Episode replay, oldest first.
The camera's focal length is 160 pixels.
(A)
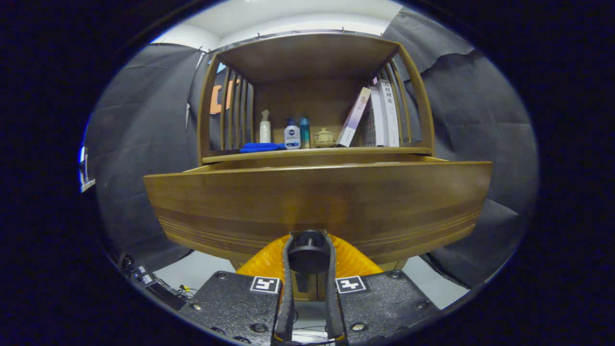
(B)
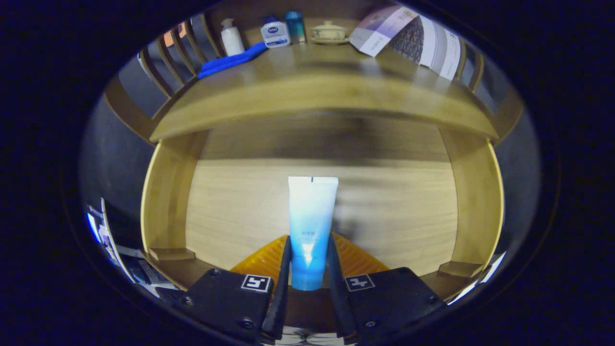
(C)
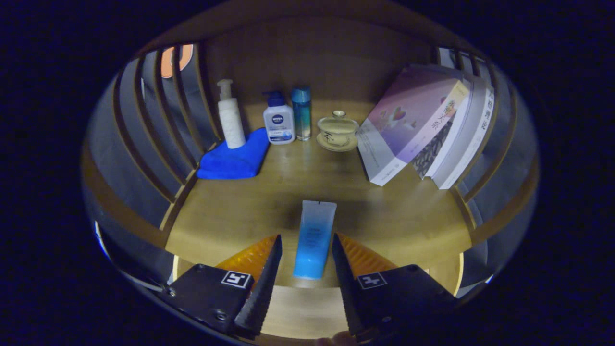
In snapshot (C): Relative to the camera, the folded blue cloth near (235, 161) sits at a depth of 257 millimeters.
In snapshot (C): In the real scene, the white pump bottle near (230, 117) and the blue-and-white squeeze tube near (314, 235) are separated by 292 millimeters, point to point.
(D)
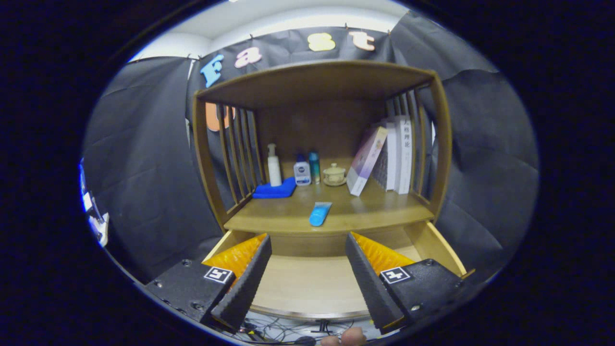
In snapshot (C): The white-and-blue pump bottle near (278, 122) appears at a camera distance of 285 millimeters.
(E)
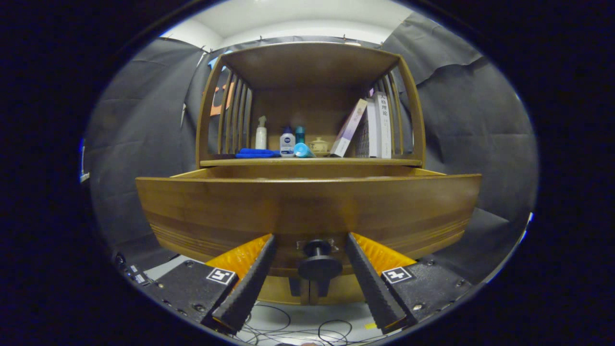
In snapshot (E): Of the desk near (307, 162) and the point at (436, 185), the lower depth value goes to the point at (436, 185).
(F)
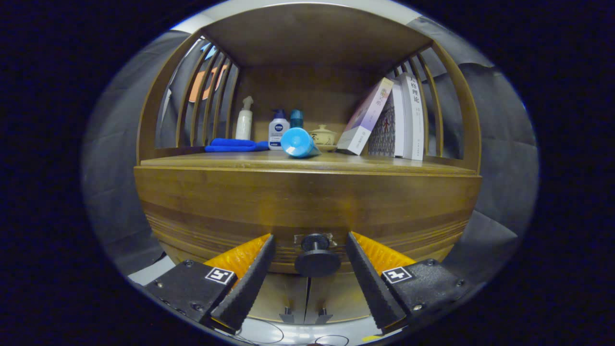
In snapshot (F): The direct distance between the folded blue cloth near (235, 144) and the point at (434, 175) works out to 375 millimeters.
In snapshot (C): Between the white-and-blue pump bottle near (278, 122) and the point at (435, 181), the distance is 343 millimeters.
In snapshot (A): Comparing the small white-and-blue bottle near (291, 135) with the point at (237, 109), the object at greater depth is the small white-and-blue bottle near (291, 135).
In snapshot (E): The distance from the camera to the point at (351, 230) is 148 millimeters.
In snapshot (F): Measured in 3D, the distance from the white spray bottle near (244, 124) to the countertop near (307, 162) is 359 millimeters.
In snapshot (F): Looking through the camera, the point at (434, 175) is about 134 millimeters away.
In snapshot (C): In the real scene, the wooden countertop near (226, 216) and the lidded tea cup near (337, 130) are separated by 249 millimeters, point to point.
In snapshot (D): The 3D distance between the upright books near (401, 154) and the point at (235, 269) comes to 462 millimeters.
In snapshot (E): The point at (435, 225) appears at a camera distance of 157 millimeters.
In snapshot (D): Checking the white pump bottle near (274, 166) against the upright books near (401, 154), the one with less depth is the upright books.
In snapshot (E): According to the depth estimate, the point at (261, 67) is 376 millimeters from the camera.
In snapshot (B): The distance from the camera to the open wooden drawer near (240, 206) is 208 millimeters.
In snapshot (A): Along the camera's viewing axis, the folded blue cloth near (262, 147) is 485 millimeters out.
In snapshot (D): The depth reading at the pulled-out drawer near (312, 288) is 244 millimeters.
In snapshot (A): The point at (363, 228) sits 146 millimeters from the camera.
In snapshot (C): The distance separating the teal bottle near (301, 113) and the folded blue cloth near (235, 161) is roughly 168 millimeters.
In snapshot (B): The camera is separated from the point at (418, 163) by 210 millimeters.
